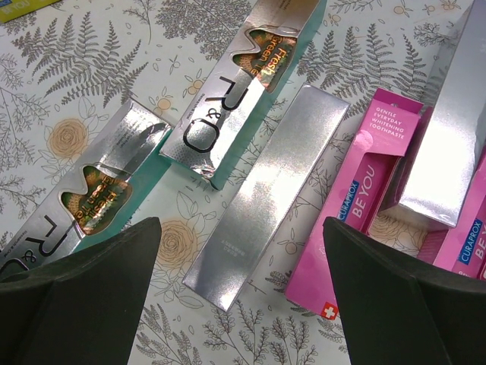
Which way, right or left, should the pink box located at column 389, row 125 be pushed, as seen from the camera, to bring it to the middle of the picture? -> left
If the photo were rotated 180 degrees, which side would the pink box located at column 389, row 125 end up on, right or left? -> left
